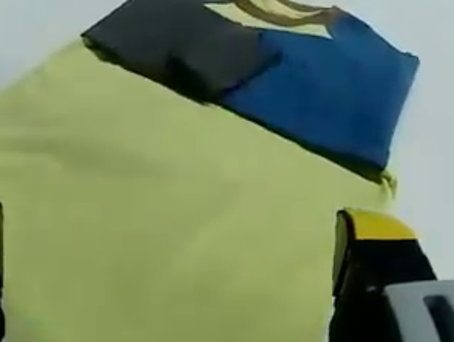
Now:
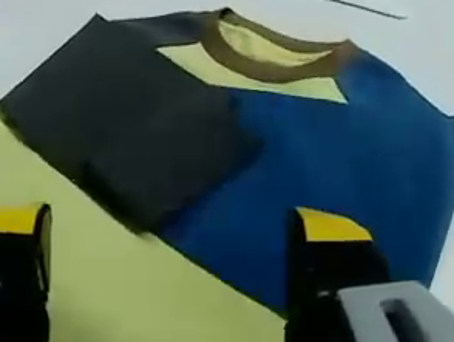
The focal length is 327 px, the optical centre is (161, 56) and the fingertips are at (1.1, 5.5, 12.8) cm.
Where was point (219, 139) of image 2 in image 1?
[255, 50]
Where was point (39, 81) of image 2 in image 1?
[116, 18]
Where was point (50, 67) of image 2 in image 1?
[123, 11]
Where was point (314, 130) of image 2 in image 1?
[311, 52]
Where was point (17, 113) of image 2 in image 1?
[100, 39]
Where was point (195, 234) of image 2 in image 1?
[242, 101]
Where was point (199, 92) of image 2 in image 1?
[236, 27]
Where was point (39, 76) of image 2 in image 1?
[115, 16]
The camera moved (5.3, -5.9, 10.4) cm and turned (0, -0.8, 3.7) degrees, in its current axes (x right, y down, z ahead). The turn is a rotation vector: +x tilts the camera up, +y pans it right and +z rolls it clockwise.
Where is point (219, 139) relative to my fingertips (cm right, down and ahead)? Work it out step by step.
In image 1: (255, 50)
Lens distortion: small
Corrected for the turn = (255, 50) rotated by (0, 0.8, -3.7) degrees = (259, 44)
Parallax in y = 44 - 139 = -95 px
Pixels from centre = 44 - 56 = -12 px
Depth = (focal length * move down - pixels from centre * move ahead) / parallax = (327 * (-5.9) - (-12) * 10.4) / (-95) = (-1929.3 - (-124.8)) / (-95) = -1804.5 / (-95) = 19.0 cm
Right of the camera ≈ 3.5 cm
Down from the camera ≈ 4.9 cm
From the fingertips = (right, down, depth) - fingertips = (3.5, 4.9, 19.0) - (1.1, 5.5, 12.8) = (2.4, -0.6, 6.2) cm
Between the fingers? no
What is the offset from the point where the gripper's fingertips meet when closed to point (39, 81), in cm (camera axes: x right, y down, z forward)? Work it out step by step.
In image 1: (116, 18)
Lens distortion: too large to triangulate
Estimated depth ≈ 26.4 cm
Right of the camera ≈ -10.4 cm
Down from the camera ≈ 2.1 cm
From the fingertips = (right, down, depth) - fingertips = (-10.4, 2.1, 26.4) - (1.1, 5.5, 12.8) = (-11.5, -3.4, 13.6) cm
Between the fingers? no
